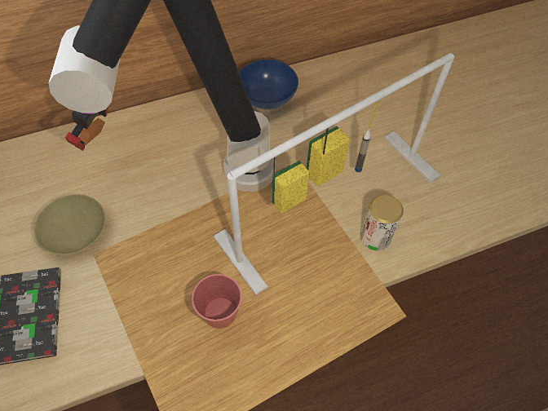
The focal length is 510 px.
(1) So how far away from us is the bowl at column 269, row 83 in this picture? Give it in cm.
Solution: 131.9
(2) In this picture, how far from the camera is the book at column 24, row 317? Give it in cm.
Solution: 97.2
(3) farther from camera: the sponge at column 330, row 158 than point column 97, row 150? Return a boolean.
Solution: False
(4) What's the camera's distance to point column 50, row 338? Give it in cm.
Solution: 95.2
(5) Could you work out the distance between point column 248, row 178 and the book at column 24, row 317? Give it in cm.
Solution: 52.2
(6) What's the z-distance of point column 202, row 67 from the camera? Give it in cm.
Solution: 86.6
